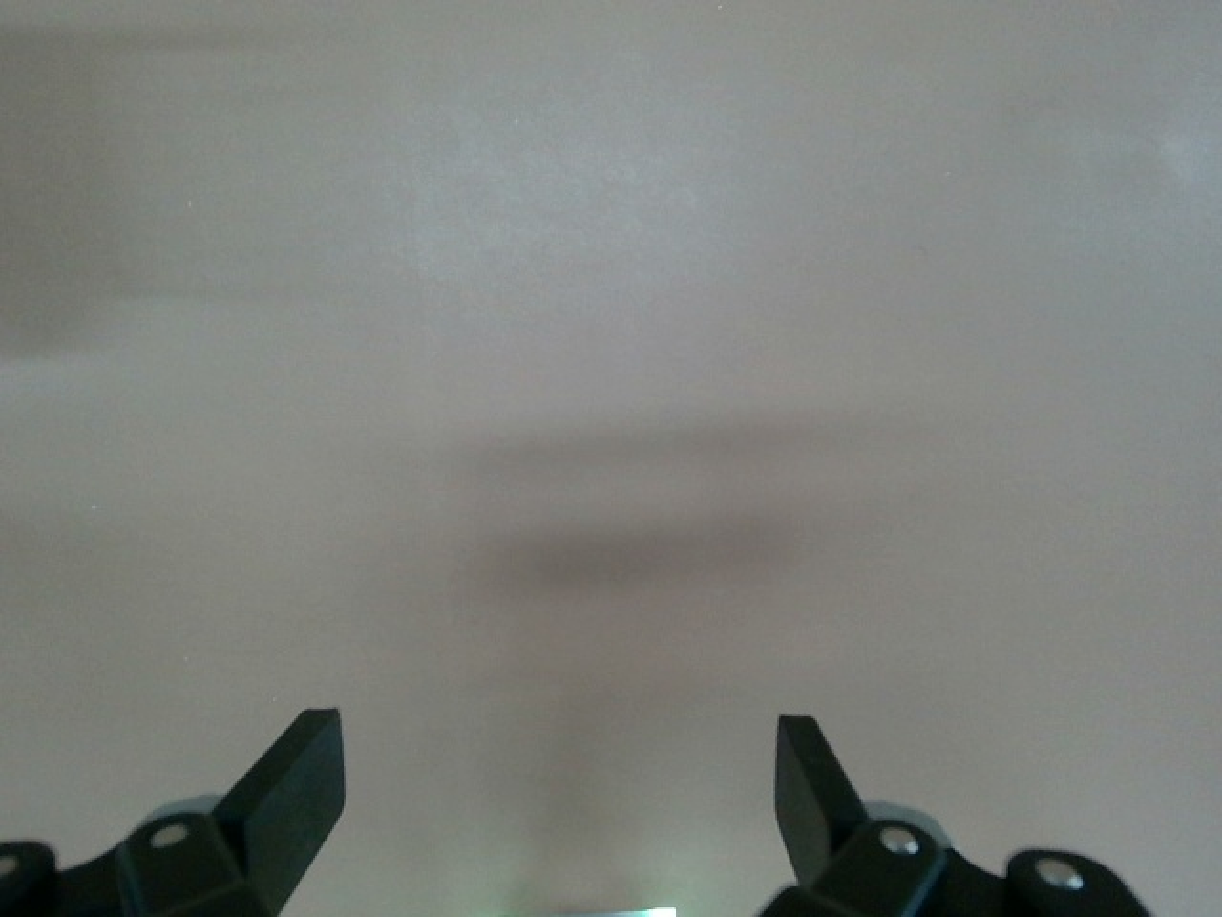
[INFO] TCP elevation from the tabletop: 412 mm
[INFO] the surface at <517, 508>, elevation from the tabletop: 0 mm
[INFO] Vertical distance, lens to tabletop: 560 mm
